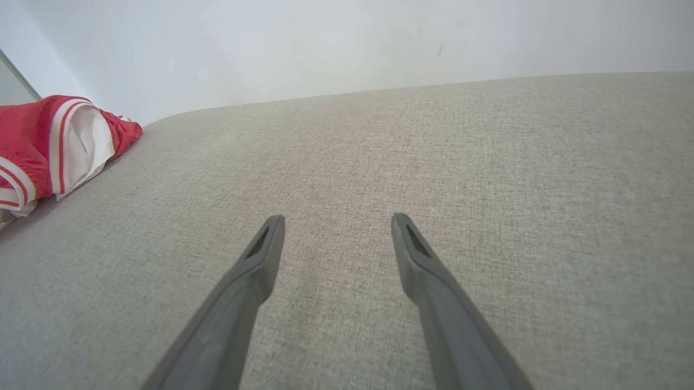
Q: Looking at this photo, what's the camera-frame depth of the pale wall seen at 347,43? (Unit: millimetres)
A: around 490 mm
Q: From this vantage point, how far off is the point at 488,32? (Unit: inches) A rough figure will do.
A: around 16 in
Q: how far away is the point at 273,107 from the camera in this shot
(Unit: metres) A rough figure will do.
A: around 0.34 m
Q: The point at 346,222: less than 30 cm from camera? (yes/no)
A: yes
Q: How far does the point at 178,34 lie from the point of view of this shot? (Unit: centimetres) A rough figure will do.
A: around 60 cm
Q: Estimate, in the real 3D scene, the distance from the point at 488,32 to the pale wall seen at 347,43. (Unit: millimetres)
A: around 240 mm
